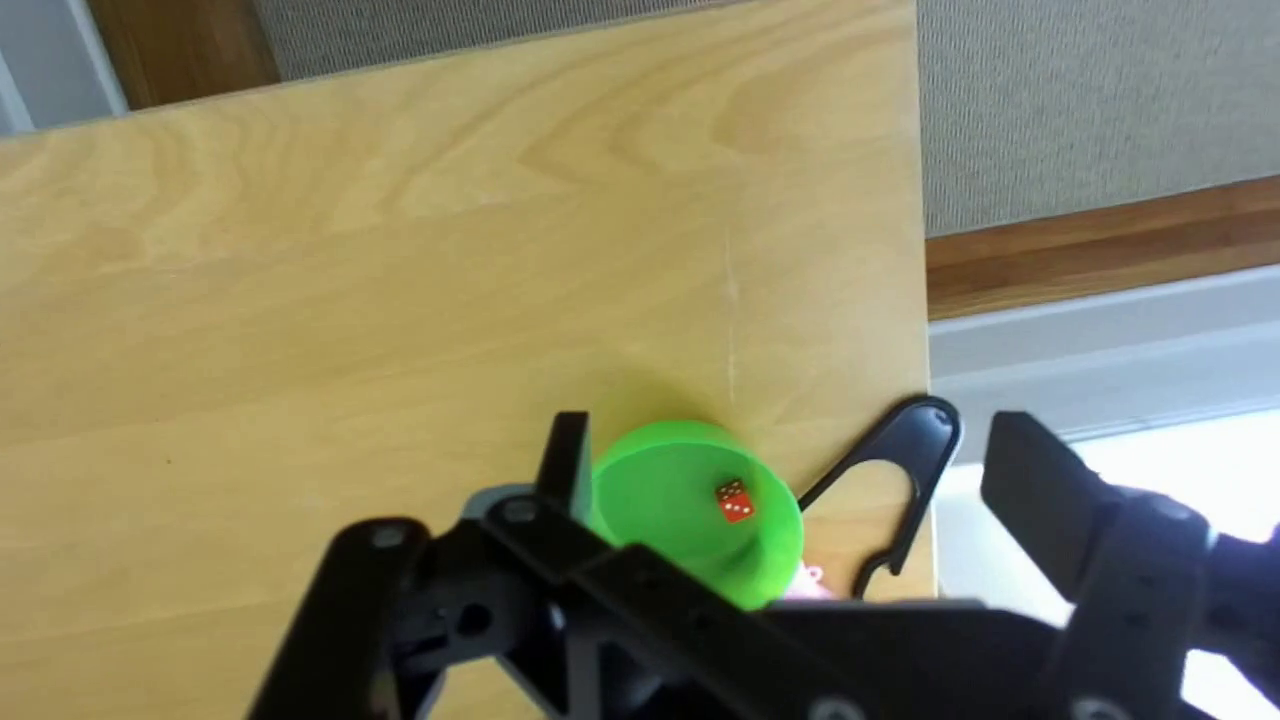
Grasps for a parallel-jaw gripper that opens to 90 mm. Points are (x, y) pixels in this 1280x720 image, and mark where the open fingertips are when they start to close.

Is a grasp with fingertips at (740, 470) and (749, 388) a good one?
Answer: No

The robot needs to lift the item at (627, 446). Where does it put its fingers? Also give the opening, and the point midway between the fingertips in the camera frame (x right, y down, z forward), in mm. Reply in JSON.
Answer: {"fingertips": [[666, 397], [671, 447]], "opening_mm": 28, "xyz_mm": [12, 30, 373]}

